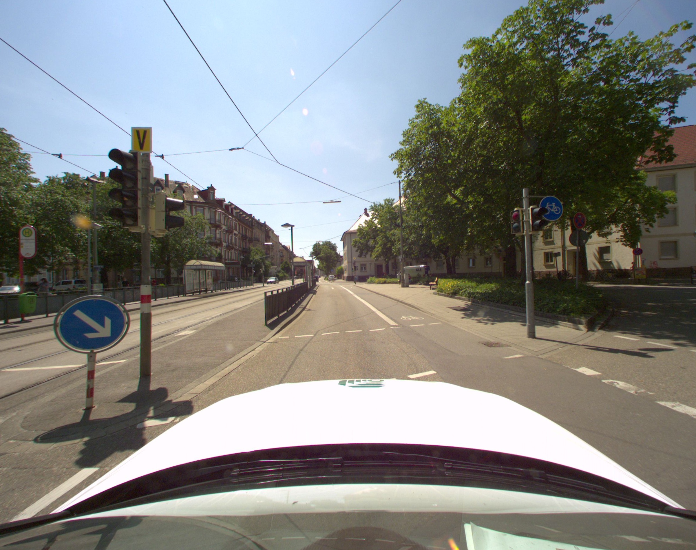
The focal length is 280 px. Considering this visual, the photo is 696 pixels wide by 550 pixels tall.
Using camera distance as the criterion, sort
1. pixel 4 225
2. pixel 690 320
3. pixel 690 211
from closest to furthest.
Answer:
pixel 690 320 < pixel 4 225 < pixel 690 211

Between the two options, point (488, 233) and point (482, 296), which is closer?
point (482, 296)

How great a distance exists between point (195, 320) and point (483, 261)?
4423 centimetres

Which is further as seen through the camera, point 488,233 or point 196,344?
point 488,233

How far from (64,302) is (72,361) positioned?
9.79m

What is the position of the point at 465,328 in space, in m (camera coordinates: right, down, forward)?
(3.40, 1.52, 8.03)

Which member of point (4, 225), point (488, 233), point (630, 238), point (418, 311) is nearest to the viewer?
point (418, 311)

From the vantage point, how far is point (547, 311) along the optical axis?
8499 millimetres

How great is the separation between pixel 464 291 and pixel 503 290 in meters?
2.58

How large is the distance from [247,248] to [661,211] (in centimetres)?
7153

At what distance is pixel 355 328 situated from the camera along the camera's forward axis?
825 centimetres

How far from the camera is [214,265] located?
25.6m

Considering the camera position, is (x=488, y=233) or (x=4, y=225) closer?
(x=488, y=233)

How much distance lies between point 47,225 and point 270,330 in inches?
985

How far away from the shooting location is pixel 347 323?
9.08m

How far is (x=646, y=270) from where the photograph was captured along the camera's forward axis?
21.2 metres

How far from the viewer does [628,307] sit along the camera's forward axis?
33.4ft

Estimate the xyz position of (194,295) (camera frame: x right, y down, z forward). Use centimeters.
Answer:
(-1218, 162, 2276)

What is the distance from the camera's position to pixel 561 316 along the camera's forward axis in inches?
307

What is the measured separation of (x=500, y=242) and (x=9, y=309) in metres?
18.6

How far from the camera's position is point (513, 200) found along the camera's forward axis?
1167 centimetres

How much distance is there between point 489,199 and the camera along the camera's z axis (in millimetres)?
10813

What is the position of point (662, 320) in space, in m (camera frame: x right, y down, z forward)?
(8.86, 1.26, 7.62)
